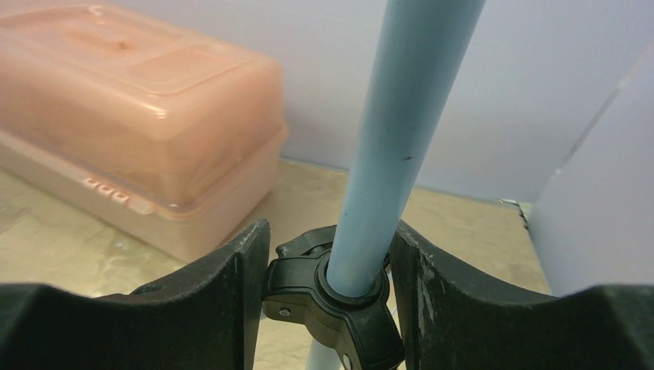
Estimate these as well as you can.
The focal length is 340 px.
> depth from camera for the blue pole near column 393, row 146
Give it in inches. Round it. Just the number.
3
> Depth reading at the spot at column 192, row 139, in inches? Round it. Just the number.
12
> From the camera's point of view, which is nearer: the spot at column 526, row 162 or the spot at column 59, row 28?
spot at column 59, row 28
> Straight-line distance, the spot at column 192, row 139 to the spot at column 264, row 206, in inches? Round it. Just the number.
9
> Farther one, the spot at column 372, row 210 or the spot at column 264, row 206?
spot at column 264, row 206
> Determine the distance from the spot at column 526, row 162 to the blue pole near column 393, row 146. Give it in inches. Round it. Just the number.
23
